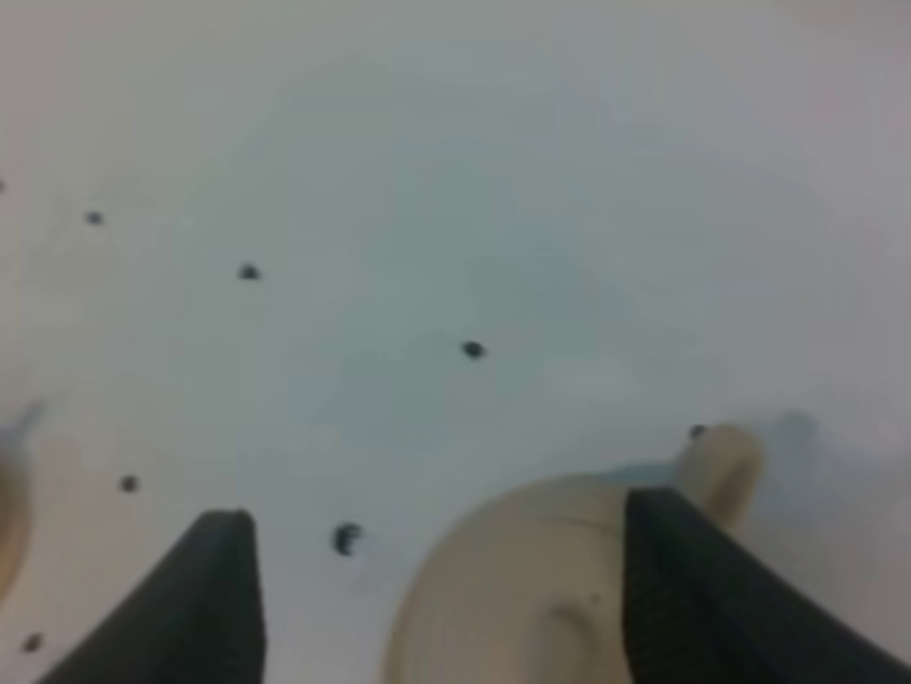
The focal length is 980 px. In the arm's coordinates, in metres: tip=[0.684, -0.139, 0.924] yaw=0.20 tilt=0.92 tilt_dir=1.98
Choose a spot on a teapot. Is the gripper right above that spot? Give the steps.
Teapot: pixel (522, 602)
Spot straight below the gripper: (522, 665)
Offset right in the image: about 0.001 m
Offset up in the image: about 0.013 m
Image right, in the arm's axes = (cos(yaw), sin(yaw)) = (cos(0.20), sin(0.20)) = (0.980, 0.199)
Image up, in the arm's axes = (-sin(yaw), cos(yaw)) = (-0.199, 0.980)
Move = offset right * image right + offset up * image up = 0.001 * (0.980, 0.199) + 0.013 * (-0.199, 0.980) = (-0.002, 0.013) m
Goal = tip + move = (0.684, -0.139) + (-0.002, 0.013) = (0.682, -0.126) m
Length of the move = sqrt((-0.002)^2 + 0.013^2) = 0.013 m
Lined up (within 0.02 m)? 0.013 < 0.02, so yes
